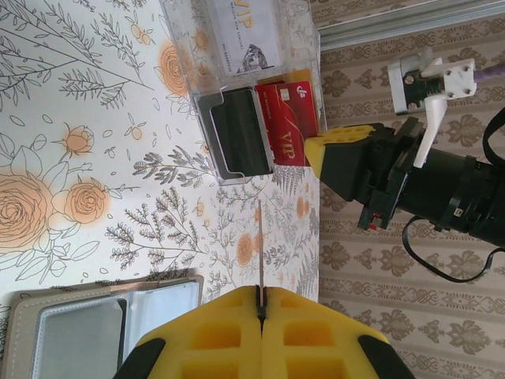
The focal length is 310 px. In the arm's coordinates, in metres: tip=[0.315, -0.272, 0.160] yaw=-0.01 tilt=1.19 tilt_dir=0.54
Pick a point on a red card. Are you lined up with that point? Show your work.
Red card: at (286, 103)
Where the gripper would land if it went straight down: (7, 267)
Offset right in the picture ≈ 0.191 m
Offset up in the picture ≈ 0.129 m
Picture right, in the arm's axes = (cos(yaw), sin(yaw)) = (cos(-0.01), sin(-0.01)) = (1.000, -0.010)
Picture up, in the arm's axes = (-sin(yaw), cos(yaw)) = (0.010, 1.000)
Move = offset right × picture right + offset up × picture up = 0.191 × (1.000, -0.010) + 0.129 × (0.010, 1.000) = (0.192, 0.127) m
New position = tip + move = (0.315, -0.272) + (0.192, 0.127) = (0.507, -0.145) m
Distance to move = √(0.192² + 0.127²) = 0.230 m
Lined up (within 0.02 m)? 0.230 ≥ 0.02, so no
